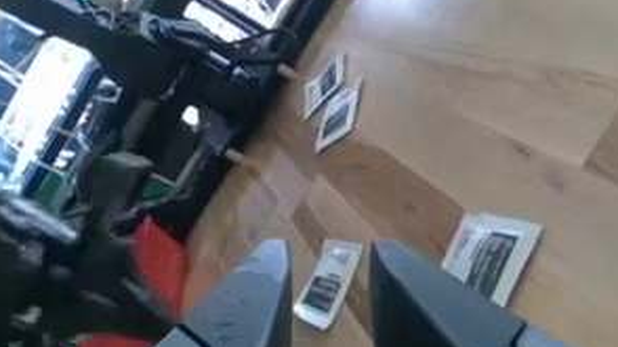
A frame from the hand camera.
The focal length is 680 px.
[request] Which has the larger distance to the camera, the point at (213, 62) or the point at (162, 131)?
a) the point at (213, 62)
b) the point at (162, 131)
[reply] b
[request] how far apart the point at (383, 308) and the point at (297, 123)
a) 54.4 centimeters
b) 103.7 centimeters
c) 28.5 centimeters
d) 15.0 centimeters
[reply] a
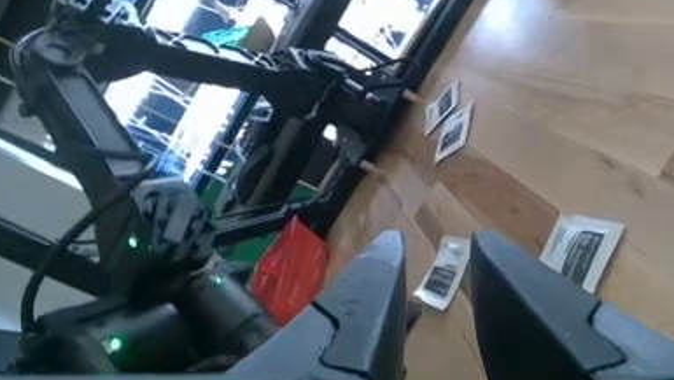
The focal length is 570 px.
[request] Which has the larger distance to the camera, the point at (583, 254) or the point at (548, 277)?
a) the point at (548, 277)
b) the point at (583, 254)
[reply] b
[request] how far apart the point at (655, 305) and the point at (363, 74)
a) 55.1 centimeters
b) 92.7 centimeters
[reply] a
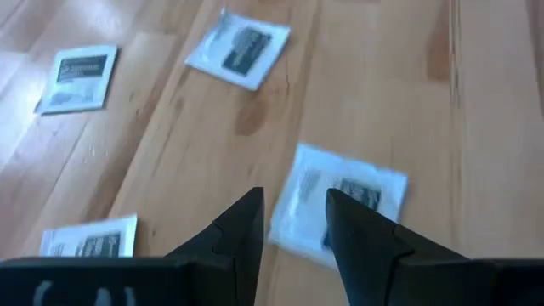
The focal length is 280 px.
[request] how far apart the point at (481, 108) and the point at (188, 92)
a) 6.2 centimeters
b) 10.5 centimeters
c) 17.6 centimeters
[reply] c
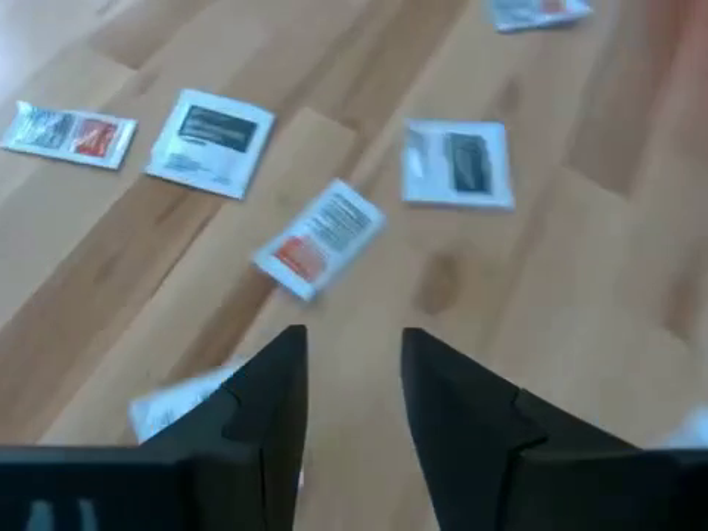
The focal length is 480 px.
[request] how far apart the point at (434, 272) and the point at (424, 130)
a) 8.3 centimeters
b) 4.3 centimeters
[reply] a
